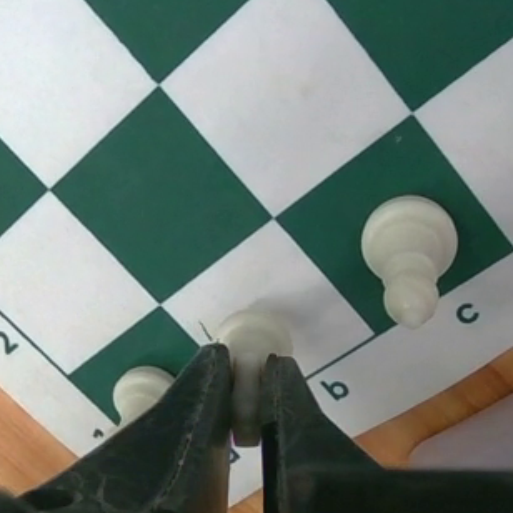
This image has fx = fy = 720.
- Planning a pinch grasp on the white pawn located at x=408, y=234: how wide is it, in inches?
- 0.7 inches
